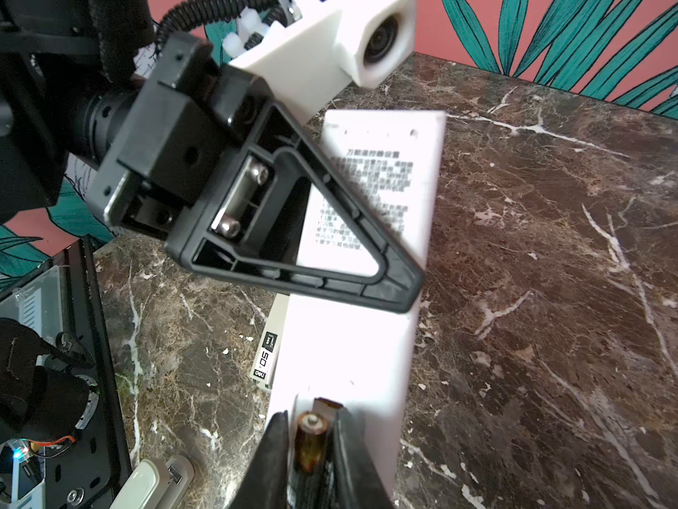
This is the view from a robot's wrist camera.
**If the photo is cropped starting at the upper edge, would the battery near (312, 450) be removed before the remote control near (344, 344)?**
No.

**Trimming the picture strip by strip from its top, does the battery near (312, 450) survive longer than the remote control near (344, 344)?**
Yes.

